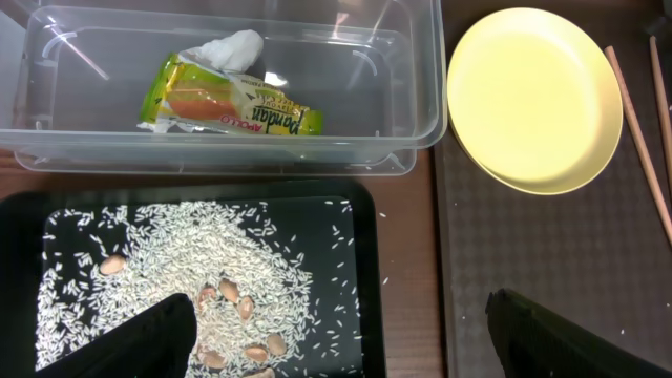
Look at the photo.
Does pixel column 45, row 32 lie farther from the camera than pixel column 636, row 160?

no

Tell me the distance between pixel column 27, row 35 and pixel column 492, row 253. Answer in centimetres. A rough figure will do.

43 centimeters

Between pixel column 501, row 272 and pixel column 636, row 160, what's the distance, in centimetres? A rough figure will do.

20 centimeters

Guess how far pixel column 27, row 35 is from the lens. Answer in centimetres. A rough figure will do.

27 centimeters

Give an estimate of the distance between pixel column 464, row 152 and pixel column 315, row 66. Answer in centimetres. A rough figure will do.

16 centimeters

